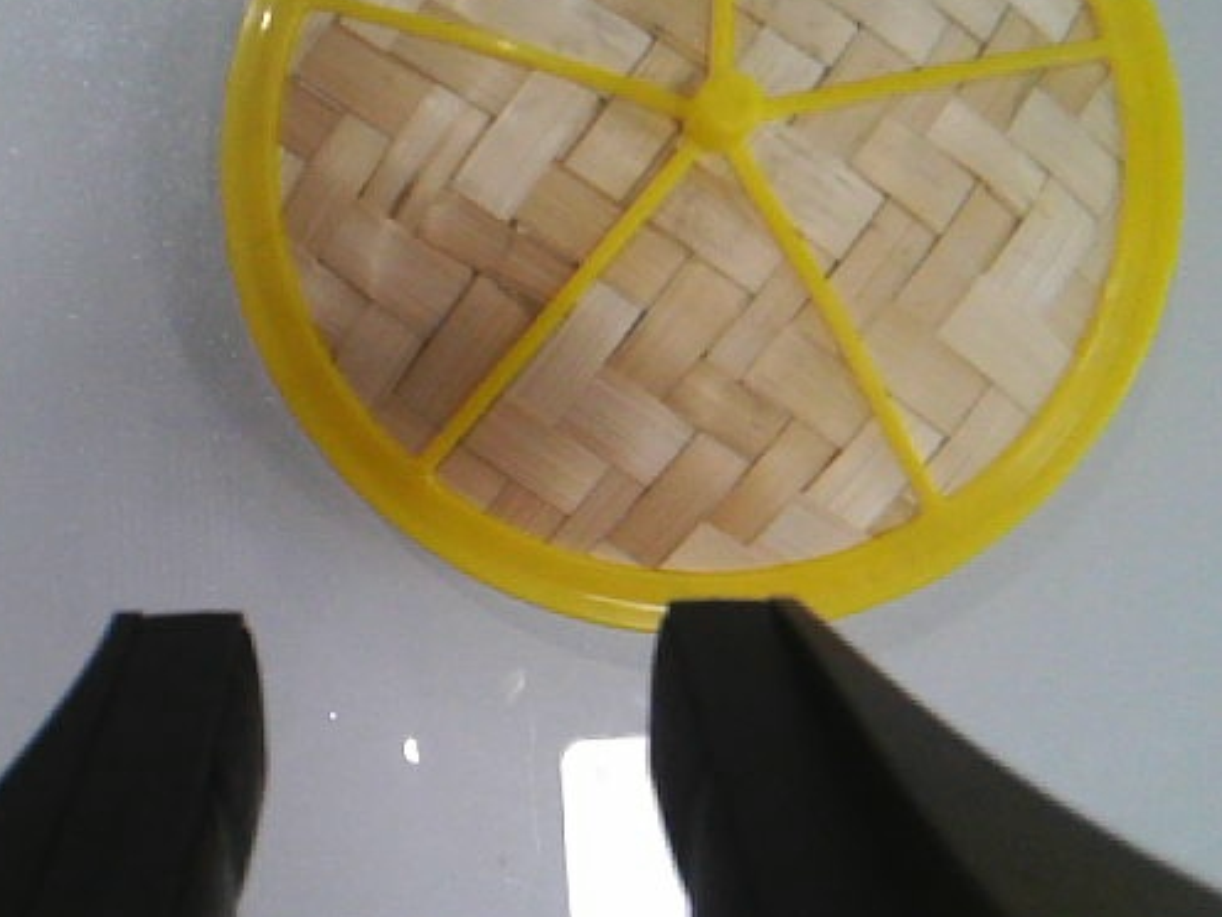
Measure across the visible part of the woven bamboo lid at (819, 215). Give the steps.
True span ≈ 21.7 cm
Edges: (230, 215), (1178, 215)
Apparent span = 1178 - 230 = 948 px
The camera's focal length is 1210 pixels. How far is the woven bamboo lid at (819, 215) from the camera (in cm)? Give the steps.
Distance = focal length * true span / apparent span = 1210 * 21.7 / 948 = 27.7 cm
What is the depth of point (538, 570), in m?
0.271
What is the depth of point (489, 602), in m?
0.290
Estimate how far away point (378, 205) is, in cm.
27.2
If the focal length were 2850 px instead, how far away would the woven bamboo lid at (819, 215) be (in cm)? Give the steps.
Distance = focal length * true span / apparent span = 2850 * 21.7 / 948 = 65.2 cm
